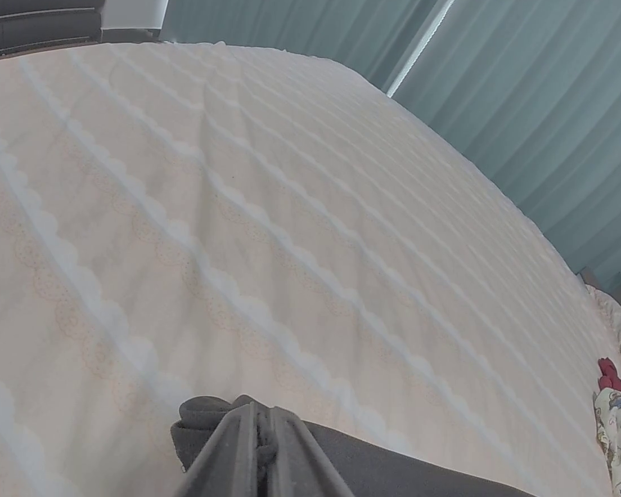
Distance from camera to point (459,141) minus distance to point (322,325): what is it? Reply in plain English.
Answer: It's 112.4 centimetres deeper.
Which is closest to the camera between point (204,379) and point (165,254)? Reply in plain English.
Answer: Point (204,379), it seems.
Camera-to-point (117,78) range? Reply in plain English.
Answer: The camera is 30.5 centimetres from point (117,78).
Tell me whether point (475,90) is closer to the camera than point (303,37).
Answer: yes
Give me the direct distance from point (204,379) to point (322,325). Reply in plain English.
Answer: It's about 9.8 centimetres.
